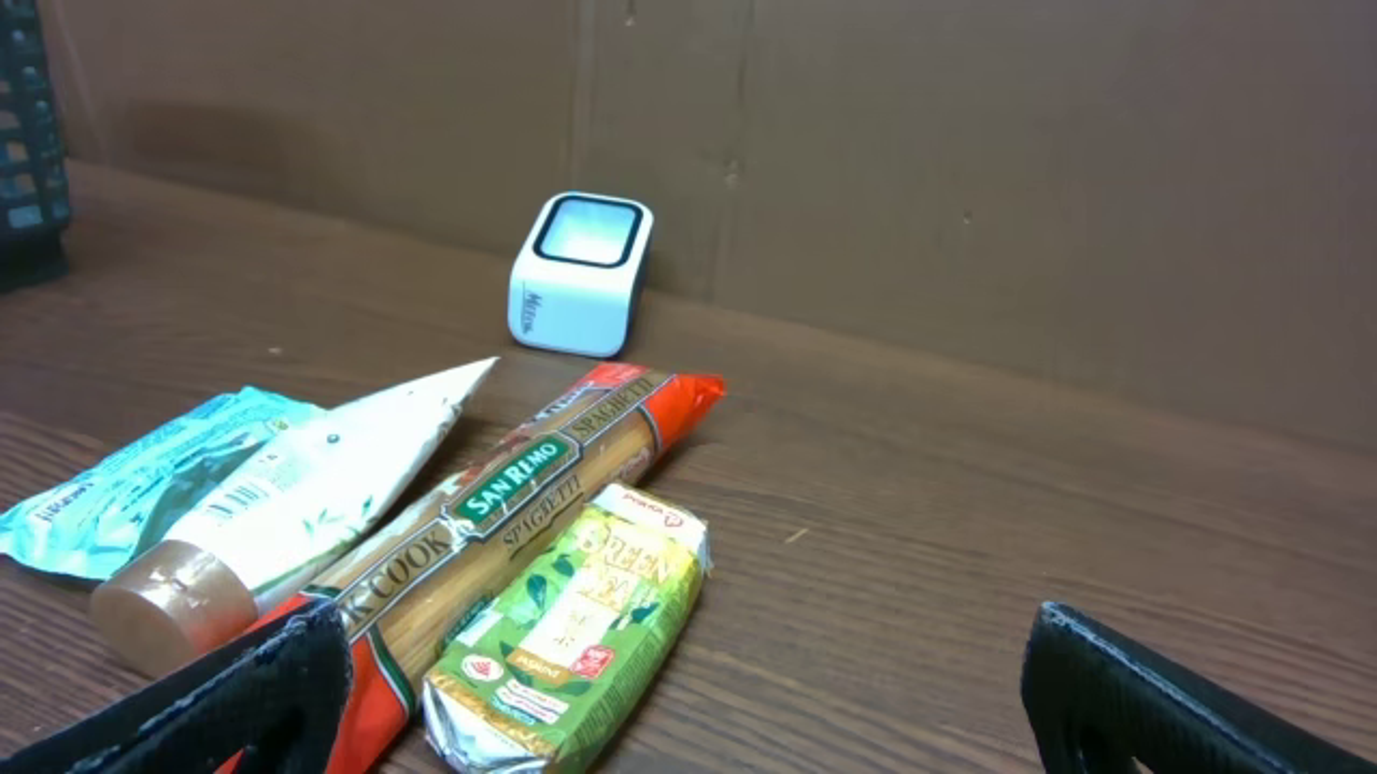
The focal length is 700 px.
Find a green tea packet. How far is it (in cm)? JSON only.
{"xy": [543, 674], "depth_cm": 24.9}
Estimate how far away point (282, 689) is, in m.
0.08
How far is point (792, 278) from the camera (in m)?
0.61
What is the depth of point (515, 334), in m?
0.52
